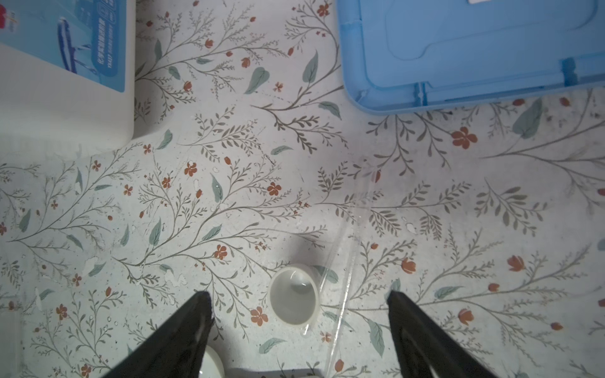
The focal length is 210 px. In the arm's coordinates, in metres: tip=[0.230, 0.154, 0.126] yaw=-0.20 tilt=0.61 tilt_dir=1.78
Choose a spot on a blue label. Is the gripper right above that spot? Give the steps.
Blue label: at (72, 33)
Where the gripper would land: (330, 250)
Error right in the picture ≈ -0.194 m
Error up in the picture ≈ 0.172 m
Picture right, in the arm's axes = (cos(yaw), sin(yaw)) = (cos(-0.20), sin(-0.20)) = (0.980, -0.199)
Picture up, in the arm's axes = (-sin(yaw), cos(yaw)) = (0.199, 0.980)
Move = error right * picture right + error up * picture up = -0.194 * (0.980, -0.199) + 0.172 * (0.199, 0.980) = (-0.156, 0.207) m
New position = tip + move = (0.230, 0.154) + (-0.156, 0.207) = (0.074, 0.361) m
Distance to move = sqrt((-0.156)^2 + 0.207^2) = 0.259 m
Lined up (within 0.02 m)? 0.259 >= 0.02, so no
